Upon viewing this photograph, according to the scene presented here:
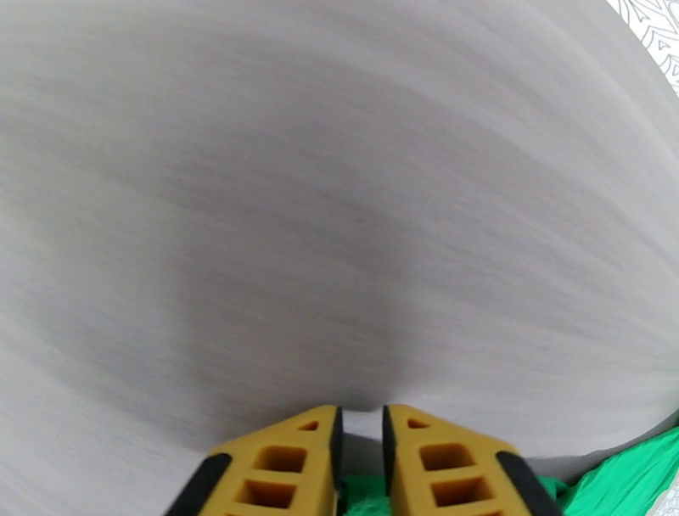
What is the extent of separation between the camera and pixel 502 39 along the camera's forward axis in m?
0.098

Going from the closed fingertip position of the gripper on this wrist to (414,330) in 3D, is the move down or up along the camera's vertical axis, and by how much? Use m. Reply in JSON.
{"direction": "up", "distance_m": 0.027}

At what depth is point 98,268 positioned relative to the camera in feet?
0.237

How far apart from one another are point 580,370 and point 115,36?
0.679 ft

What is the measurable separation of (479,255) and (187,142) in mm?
85

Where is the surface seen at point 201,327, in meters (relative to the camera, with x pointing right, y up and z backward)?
(-0.037, -0.018, -0.081)

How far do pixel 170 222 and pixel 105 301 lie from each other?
28 mm

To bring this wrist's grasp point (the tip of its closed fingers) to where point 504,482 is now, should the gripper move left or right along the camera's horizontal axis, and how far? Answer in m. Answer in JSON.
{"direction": "right", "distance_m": 0.026}

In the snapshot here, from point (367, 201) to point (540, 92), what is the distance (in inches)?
3.09

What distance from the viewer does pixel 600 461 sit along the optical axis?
0.490ft

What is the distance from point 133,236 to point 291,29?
0.067m

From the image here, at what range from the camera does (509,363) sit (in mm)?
109

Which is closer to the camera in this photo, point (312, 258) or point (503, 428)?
point (312, 258)

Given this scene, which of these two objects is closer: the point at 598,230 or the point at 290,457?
the point at 290,457

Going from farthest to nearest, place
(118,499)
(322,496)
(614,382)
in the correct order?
1. (614,382)
2. (118,499)
3. (322,496)

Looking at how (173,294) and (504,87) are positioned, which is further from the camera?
(504,87)

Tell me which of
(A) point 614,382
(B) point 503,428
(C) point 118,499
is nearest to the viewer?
(C) point 118,499

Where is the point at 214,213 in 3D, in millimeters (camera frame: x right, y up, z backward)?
(-32, 9, -80)

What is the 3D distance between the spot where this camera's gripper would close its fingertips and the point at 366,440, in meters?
0.011

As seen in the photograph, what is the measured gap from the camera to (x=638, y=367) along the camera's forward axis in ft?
0.476

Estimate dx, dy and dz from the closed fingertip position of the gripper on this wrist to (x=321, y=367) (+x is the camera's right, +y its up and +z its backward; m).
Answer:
(-0.010, 0.018, 0.000)

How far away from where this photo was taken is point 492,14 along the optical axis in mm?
96

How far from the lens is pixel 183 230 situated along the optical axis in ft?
0.256

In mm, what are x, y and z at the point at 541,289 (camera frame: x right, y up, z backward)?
(66, -13, -110)

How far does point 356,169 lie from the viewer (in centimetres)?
8.8

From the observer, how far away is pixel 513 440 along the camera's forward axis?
116mm

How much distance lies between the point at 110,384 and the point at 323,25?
114mm
